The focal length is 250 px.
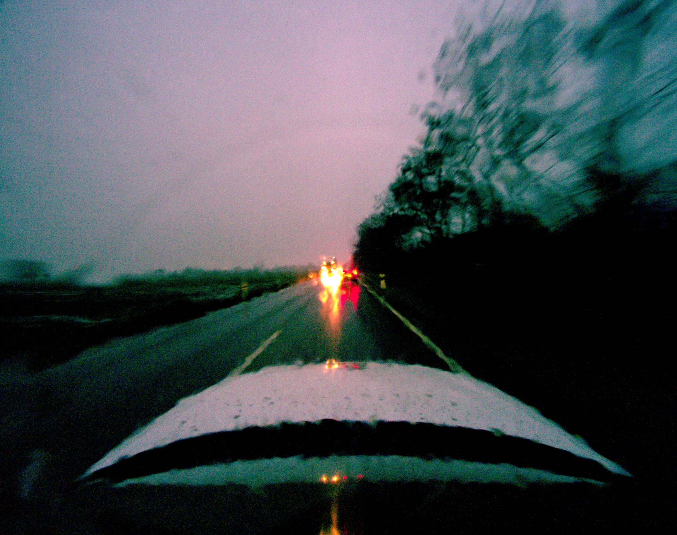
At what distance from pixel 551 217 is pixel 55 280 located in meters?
18.1

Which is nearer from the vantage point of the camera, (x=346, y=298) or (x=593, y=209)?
(x=593, y=209)

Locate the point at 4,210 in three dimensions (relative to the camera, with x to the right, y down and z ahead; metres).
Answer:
(-9.36, -1.52, 7.00)

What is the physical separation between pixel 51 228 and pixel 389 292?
50.8 ft

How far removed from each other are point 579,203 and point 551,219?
4.40 m

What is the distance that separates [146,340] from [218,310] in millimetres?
3920

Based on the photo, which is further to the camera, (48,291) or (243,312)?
(243,312)

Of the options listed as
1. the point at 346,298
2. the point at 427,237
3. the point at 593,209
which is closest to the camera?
the point at 593,209

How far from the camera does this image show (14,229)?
7.16 m

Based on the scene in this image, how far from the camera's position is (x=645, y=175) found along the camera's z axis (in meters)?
9.90

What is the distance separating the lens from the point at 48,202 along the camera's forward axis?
7553 mm

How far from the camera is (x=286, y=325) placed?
6.77 meters

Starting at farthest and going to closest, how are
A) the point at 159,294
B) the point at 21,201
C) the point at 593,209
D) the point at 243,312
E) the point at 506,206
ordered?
the point at 159,294, the point at 243,312, the point at 506,206, the point at 593,209, the point at 21,201

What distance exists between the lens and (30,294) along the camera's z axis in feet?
23.9

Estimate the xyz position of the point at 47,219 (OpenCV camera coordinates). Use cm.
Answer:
(-873, -135, 748)

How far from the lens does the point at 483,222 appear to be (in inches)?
503

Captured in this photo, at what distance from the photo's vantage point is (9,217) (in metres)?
7.09

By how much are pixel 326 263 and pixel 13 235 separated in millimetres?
50165

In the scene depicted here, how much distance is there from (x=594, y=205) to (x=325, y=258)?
51.0 meters

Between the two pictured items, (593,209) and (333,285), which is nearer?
(593,209)

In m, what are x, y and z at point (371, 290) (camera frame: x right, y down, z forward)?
(1.90, 1.60, 16.81)

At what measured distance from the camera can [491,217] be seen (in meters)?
13.1

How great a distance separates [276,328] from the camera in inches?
252
